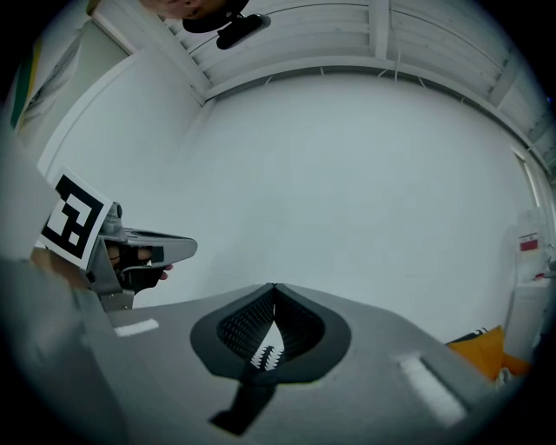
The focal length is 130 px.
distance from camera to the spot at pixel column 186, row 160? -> It's about 93.0 cm away.
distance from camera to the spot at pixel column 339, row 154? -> 59.7 cm, roughly.
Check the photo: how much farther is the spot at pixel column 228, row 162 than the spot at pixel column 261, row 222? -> Roughly 17.8 cm farther from the camera.
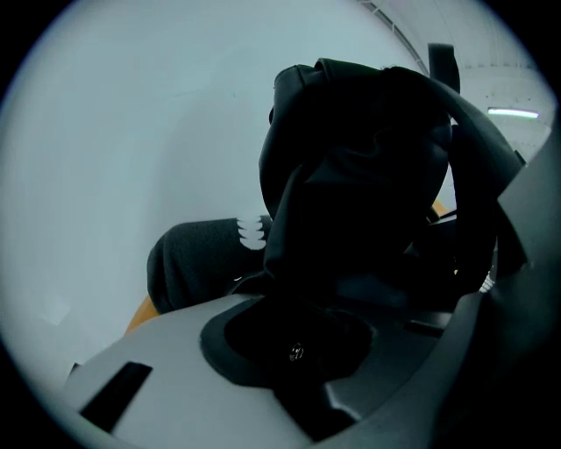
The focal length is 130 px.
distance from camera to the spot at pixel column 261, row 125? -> It's about 24.4 cm away.
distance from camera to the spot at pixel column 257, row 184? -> 26.5 cm, roughly.
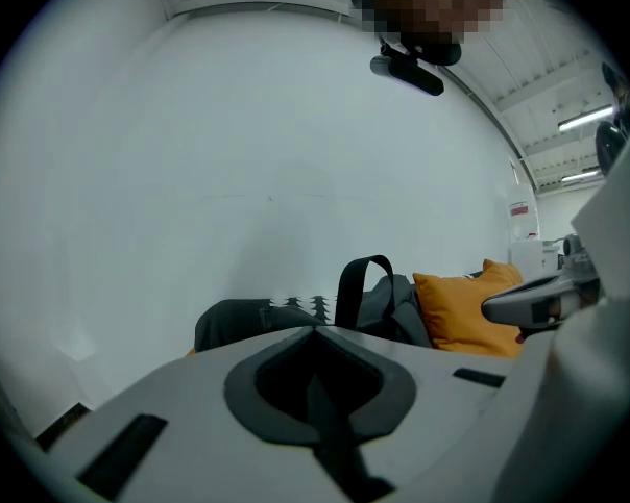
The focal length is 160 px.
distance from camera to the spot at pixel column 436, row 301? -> It's about 34.1 cm away.
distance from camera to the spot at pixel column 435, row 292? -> 35.0 cm, roughly.
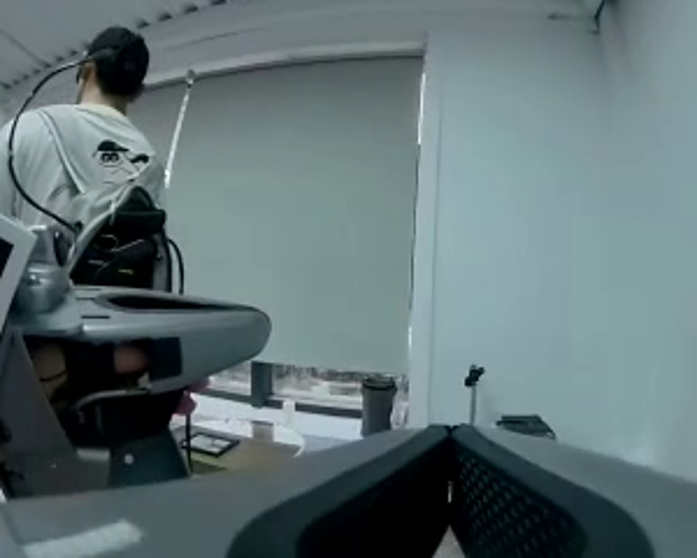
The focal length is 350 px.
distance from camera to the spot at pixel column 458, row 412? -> It's about 142.5 cm away.
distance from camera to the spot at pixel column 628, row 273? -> 121.8 cm, roughly.
